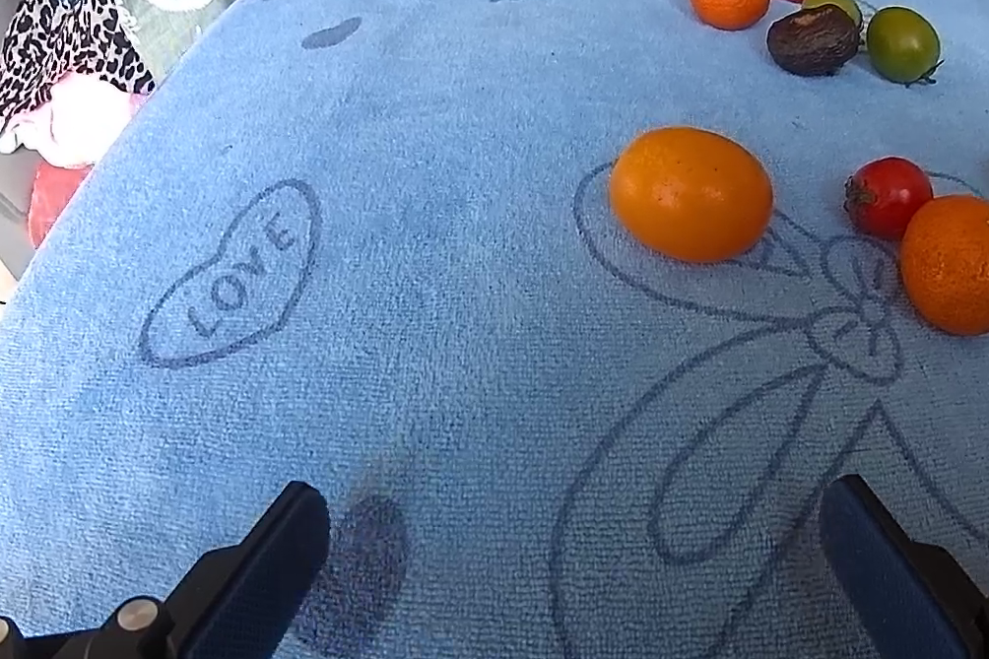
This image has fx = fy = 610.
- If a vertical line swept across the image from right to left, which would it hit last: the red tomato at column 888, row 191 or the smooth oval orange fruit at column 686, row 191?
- the smooth oval orange fruit
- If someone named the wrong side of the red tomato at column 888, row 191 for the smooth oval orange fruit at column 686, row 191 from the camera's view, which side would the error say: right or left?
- right
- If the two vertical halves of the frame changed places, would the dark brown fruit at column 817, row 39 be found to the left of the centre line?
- yes
